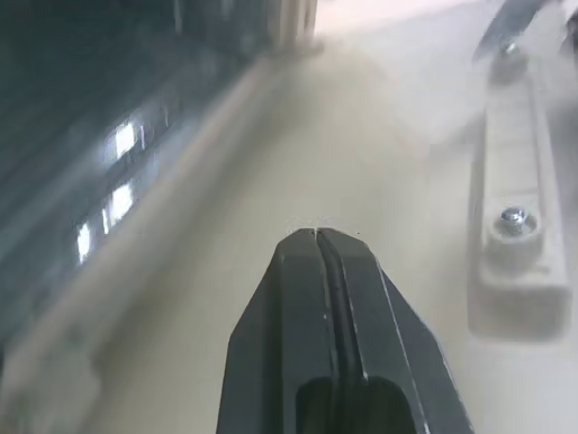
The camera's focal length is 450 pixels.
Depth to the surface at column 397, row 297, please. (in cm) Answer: Maybe 7.1 cm.
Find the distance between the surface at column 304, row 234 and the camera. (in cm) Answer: Maybe 8.8 cm.
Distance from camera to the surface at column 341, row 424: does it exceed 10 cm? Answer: Nope
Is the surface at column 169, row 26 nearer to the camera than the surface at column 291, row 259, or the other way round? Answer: It's the surface at column 291, row 259.
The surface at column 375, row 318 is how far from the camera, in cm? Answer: Estimated at 6.6 cm.
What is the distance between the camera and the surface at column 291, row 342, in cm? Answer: I'd say 6.2 cm.
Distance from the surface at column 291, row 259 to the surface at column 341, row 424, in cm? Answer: Best guess: 2.7 cm.
